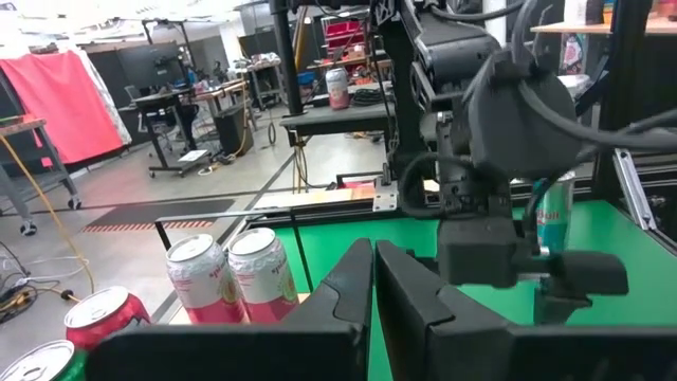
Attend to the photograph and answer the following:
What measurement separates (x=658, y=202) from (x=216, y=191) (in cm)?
328.5

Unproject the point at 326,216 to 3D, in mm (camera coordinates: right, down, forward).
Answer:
(-33, 49, 743)

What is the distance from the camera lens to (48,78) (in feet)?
13.127

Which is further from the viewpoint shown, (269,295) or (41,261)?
(41,261)

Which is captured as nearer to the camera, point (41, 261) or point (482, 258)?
point (482, 258)

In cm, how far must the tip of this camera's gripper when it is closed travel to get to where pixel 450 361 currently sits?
6.0

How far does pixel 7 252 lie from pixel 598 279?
3.861m

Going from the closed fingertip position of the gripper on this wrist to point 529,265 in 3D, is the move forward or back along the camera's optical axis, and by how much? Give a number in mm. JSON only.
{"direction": "forward", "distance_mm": 132}

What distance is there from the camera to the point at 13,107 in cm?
366.7

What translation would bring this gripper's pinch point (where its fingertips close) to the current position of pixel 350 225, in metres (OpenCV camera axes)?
(0.009, 0.048, 0.603)

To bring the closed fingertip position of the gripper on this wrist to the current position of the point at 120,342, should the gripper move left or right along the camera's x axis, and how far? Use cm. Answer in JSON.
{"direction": "left", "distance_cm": 3.3}

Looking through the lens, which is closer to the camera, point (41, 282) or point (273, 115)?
point (41, 282)

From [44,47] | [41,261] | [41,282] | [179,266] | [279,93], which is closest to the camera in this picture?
[179,266]

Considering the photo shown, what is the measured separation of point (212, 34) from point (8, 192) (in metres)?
3.064

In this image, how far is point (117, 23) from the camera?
14.663 feet

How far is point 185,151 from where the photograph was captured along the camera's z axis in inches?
179.41

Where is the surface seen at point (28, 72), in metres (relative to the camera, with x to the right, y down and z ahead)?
(-3.557, -1.373, 3.849)

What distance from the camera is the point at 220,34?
487.6cm

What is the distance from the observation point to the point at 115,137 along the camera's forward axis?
15.518ft

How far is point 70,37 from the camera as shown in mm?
4270

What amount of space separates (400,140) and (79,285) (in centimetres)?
260.5

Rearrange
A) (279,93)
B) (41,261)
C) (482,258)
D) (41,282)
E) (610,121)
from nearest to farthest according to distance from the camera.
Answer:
(482,258)
(610,121)
(41,282)
(41,261)
(279,93)

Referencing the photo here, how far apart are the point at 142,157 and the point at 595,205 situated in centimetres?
546.6

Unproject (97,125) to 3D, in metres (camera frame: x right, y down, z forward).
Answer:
(-3.234, -0.904, 4.499)

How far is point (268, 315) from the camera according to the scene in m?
0.400

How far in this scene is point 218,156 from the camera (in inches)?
167.84

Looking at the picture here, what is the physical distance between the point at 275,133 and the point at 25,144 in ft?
8.846
